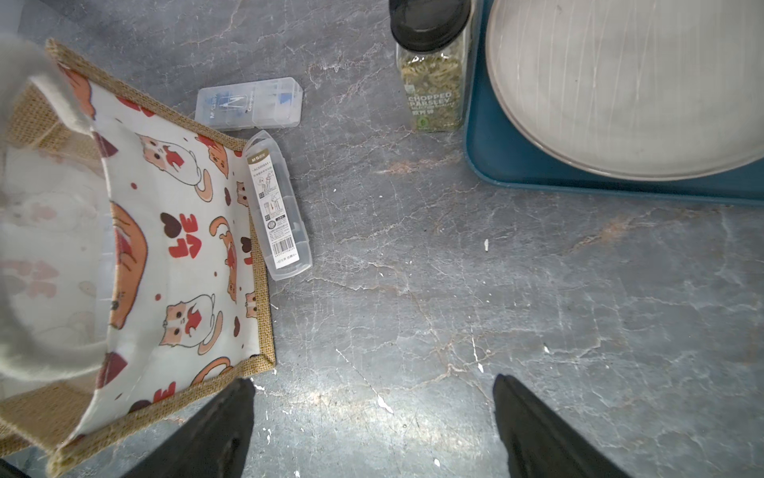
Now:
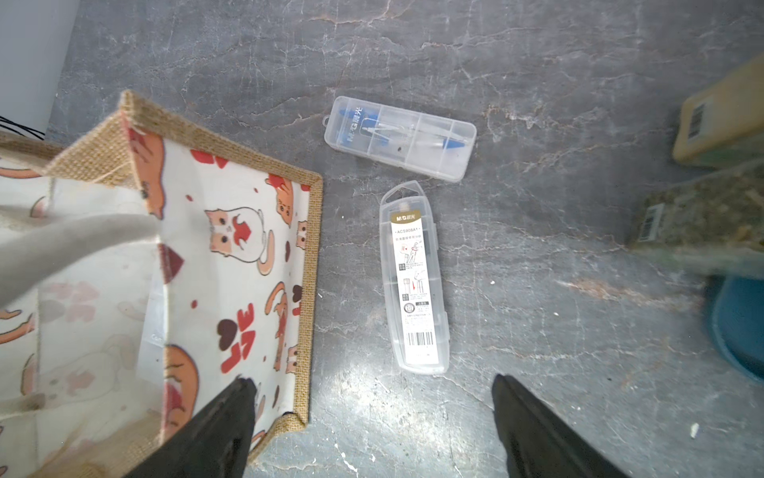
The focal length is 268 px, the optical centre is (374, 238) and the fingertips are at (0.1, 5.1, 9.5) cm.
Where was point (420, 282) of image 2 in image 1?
[276, 202]
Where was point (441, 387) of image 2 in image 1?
[314, 287]
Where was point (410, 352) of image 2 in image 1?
[277, 259]
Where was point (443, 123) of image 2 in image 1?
[274, 84]
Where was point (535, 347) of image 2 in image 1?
[372, 227]
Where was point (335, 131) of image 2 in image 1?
[201, 114]
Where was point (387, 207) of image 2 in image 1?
[248, 157]
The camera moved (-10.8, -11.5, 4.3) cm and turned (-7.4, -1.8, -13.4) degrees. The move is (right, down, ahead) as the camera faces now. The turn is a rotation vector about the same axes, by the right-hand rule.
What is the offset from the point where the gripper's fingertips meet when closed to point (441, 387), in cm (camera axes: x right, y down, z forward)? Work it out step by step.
Match in image 1: (314, 287)
Lens distortion: small
With the camera's turn undone = (314, 287) rotated by (7.4, 1.8, 13.4) degrees = (318, 238)
Shift in y = 238 - 387 = -149 px
Pixels from centre = 238 - 238 = 0 px
Depth = (focal length × move down - pixels from centre × move ahead) / shift = (268 × (-11.5) - 0 × 4.3) / (-149) = (-3082 - 0) / (-149) = -3082 / (-149) = 20.7 cm
Right of the camera ≈ 5.1 cm
Down from the camera ≈ 10.8 cm
From the fingertips = (right, down, depth) - fingertips = (5.1, 10.8, 20.7) - (0.1, 5.1, 9.5) = (5.0, 5.7, 11.2) cm
Between the fingers? no
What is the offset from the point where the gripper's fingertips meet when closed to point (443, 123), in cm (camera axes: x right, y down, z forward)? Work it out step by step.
Match in image 1: (274, 84)
Lens distortion: small
With the camera's turn undone = (274, 84) rotated by (7.4, 1.8, 13.4) degrees = (320, 16)
Shift in x = 320 - 443 = -123 px
Pixels from centre = 320 - 374 = -54 px
Depth = (focal length × move right - pixels from centre × move ahead) / shift = (268 × (-10.8) - (-54) × 4.3) / (-123) = (-2894.4 - (-232.2)) / (-123) = -2662.2 / (-123) = 21.6 cm
Right of the camera ≈ 5.6 cm
Down from the camera ≈ -8.6 cm
From the fingertips = (right, down, depth) - fingertips = (5.6, -8.6, 21.6) - (0.1, 5.1, 9.5) = (5.5, -13.7, 12.1) cm
Between the fingers? no
